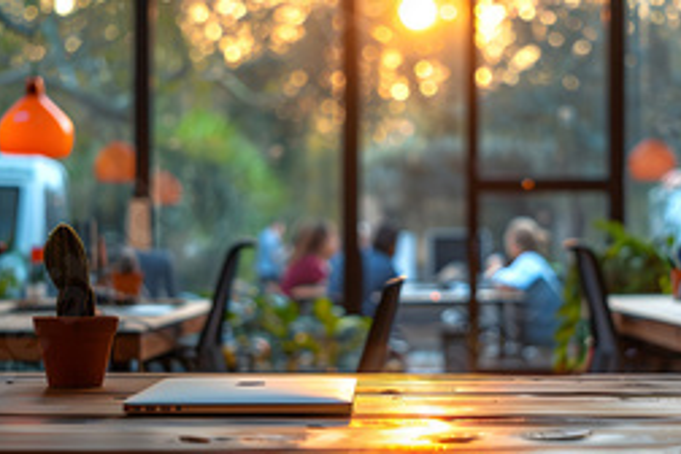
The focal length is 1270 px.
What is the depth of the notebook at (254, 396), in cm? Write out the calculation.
Edges: (127, 398), (354, 398)
Physical size ≈ 29.2 cm
Apparent size = 354 - 127 = 227 px
Depth = focal length × physical size / apparent size = 1270 × 29.2 / 227 = 163.4 cm
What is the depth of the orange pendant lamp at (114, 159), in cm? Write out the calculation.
Edges: (114, 140), (114, 184)
Physical size ≈ 22.3 cm
Apparent size = 184 - 140 = 44 px
Depth = focal length × physical size / apparent size = 1270 × 22.3 / 44 = 643.7 cm
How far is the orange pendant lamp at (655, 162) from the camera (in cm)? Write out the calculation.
Edges: (626, 159), (676, 159)
Physical size ≈ 26.3 cm
Apparent size = 676 - 626 = 50 px
Depth = focal length × physical size / apparent size = 1270 × 26.3 / 50 = 668.0 cm
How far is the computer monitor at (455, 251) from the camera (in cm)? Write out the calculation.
Edges: (427, 246), (494, 246)
Physical size ≈ 35.9 cm
Apparent size = 494 - 427 = 67 px
Depth = focal length × physical size / apparent size = 1270 × 35.9 / 67 = 680.5 cm
